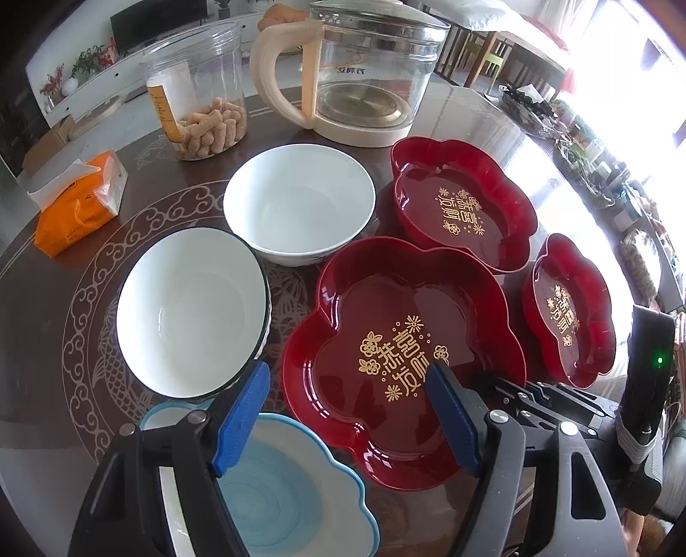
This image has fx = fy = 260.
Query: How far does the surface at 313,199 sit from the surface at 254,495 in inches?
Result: 9.6
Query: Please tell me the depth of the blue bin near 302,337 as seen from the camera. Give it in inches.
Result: Can't see any blue bin
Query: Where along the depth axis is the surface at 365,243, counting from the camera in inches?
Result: 7.3
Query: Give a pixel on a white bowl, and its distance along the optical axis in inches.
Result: 299,202, 8.6 inches
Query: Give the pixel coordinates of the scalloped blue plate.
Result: 295,493
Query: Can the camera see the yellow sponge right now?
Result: No
